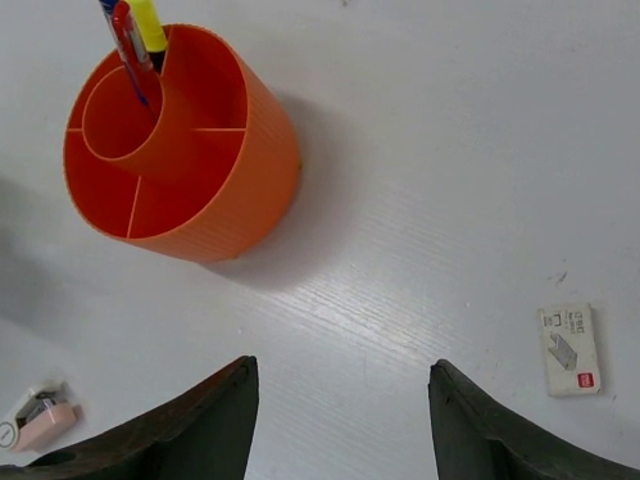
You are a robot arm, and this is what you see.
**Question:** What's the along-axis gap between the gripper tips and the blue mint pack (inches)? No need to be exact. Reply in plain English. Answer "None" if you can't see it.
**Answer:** None

